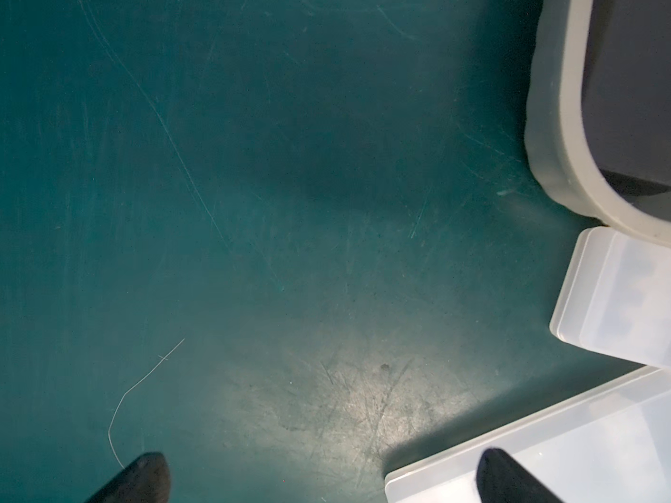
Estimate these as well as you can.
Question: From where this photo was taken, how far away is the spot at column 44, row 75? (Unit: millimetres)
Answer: ~194 millimetres.

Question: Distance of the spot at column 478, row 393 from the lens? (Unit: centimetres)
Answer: ~20.9 centimetres.

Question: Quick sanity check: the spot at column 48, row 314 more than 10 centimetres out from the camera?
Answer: Yes.

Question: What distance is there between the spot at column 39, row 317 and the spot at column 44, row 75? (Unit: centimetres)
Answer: ~14.6 centimetres.

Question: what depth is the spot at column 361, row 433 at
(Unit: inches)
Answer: ~8.4 inches.

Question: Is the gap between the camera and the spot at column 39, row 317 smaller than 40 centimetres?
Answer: Yes.

